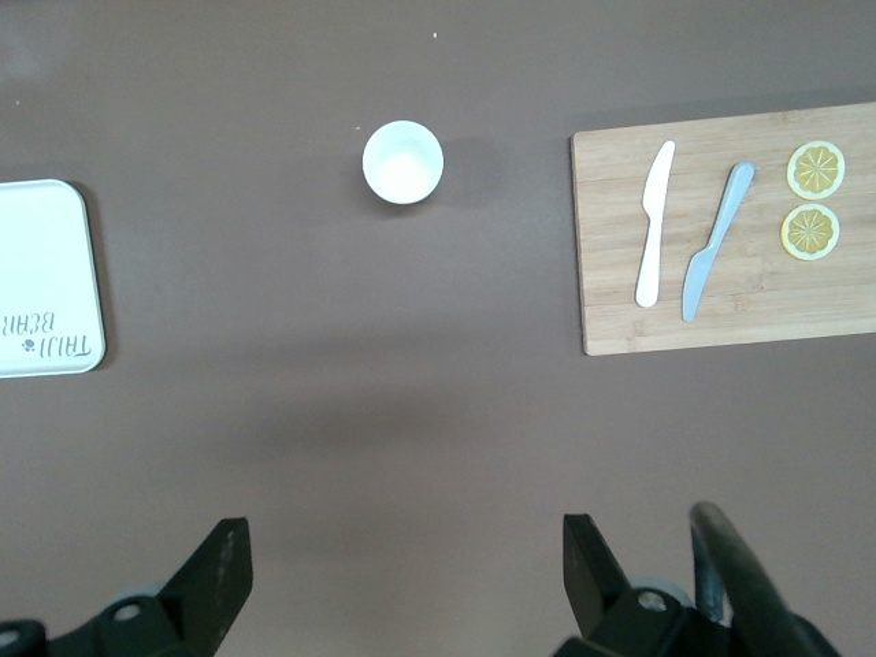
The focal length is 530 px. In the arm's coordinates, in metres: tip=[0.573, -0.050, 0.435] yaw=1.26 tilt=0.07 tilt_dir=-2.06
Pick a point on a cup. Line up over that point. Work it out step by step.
Cup: at (403, 156)
Where the gripper would land: (453, 343)
Gap right in the picture ≈ -0.048 m
Gap up in the picture ≈ 0.196 m
Picture right, in the arm's axes = (cos(yaw), sin(yaw)) = (cos(1.26), sin(1.26)) = (0.306, 0.952)
Picture up, in the arm's axes = (-sin(yaw), cos(yaw)) = (-0.952, 0.306)
Move = gap right * picture right + gap up * picture up = -0.048 * (0.306, 0.952) + 0.196 * (-0.952, 0.306) = (-0.201, 0.014) m
New position = tip + move = (0.573, -0.050) + (-0.201, 0.014) = (0.372, -0.036) m
Length of the move = sqrt((-0.201)^2 + 0.014^2) = 0.201 m
Lined up before moving (within 0.02 m)? 0.201 >= 0.02, so no
